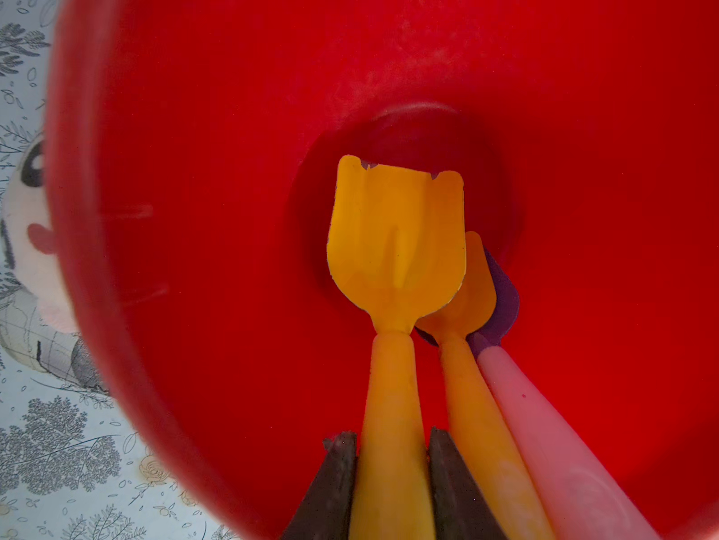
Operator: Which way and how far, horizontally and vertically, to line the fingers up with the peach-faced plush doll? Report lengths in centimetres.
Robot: left: 16.0 cm, up: 6.0 cm
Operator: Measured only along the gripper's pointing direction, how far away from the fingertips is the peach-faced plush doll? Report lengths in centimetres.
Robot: approximately 7.5 cm
